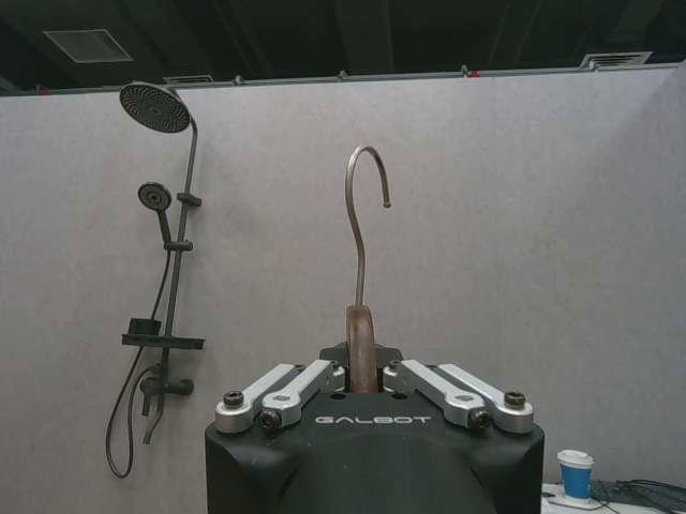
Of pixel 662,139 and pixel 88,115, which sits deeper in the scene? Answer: pixel 88,115
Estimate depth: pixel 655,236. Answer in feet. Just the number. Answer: 4.6
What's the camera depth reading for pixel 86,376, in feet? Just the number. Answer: 5.3
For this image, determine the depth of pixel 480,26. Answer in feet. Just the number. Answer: 12.1
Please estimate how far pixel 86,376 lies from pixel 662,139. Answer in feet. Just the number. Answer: 7.6
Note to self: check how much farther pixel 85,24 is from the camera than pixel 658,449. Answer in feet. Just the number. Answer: 7.5
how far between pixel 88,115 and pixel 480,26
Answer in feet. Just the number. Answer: 10.9
